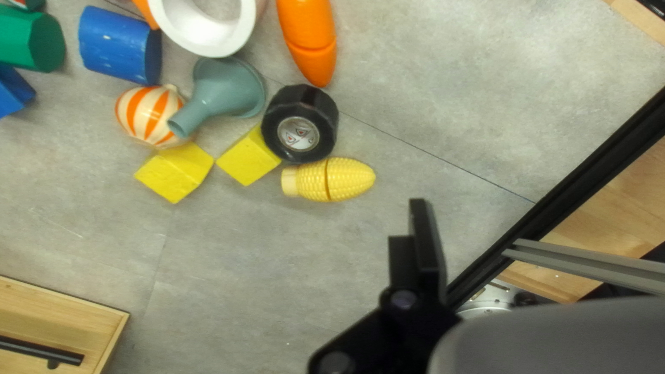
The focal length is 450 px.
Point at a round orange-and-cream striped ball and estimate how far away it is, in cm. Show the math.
Location: (149, 114)
Edges: (147, 86), (152, 145)
Apparent size = sqrt((152 - 147)**2 + (145 - 86)**2) = 59 px
Real size ~ 4.1 cm
Distance from the camera = focal length * real size / apparent size = 450 * 4.1 / 59 = 31.3 cm
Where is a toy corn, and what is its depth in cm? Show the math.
Location: (327, 179)
Edges: (281, 179), (375, 179)
Apparent size = 375 - 281 = 94 px
Real size ~ 7.8 cm
Distance from the camera = focal length * real size / apparent size = 450 * 7.8 / 94 = 37.3 cm
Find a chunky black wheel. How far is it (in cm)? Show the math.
Location: (301, 124)
Edges: (264, 114), (336, 132)
Apparent size = sqrt((336 - 264)**2 + (132 - 114)**2) = 74 px
Real size ~ 5.3 cm
Distance from the camera = focal length * real size / apparent size = 450 * 5.3 / 74 = 32.2 cm
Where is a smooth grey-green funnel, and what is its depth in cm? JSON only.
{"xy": [227, 91], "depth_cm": 32.1}
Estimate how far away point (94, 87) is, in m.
0.34
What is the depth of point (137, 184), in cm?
41.2
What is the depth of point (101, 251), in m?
0.48
